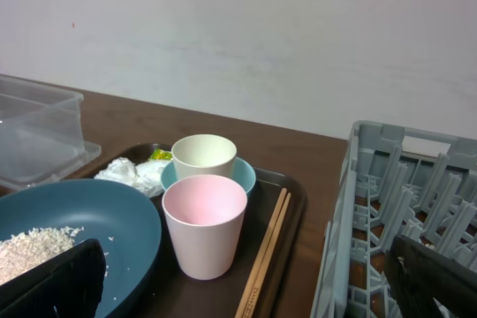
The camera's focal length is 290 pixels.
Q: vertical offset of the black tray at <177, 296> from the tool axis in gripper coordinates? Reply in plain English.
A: The up/down move of the end effector in its own frame that lines it up with the black tray at <177, 296> is 15.7 cm down.
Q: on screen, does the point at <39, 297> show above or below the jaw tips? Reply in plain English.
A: The point at <39, 297> appears below the jaw tips in the picture.
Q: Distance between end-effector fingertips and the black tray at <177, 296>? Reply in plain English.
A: The distance separating the black tray at <177, 296> from the fingertips is 20.4 cm.
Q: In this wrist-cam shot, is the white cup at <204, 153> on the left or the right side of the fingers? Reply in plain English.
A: Relative to the gripper, the white cup at <204, 153> is on the left.
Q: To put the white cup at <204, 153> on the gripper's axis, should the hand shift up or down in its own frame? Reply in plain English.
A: In gripper coordinates, pointing straight at the white cup at <204, 153> requires the gripper to move down.
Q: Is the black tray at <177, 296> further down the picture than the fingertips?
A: Yes.
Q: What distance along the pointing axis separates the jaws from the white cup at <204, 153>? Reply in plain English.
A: Along where the gripper points, the separation between its tips and the white cup at <204, 153> is 25.6 cm.
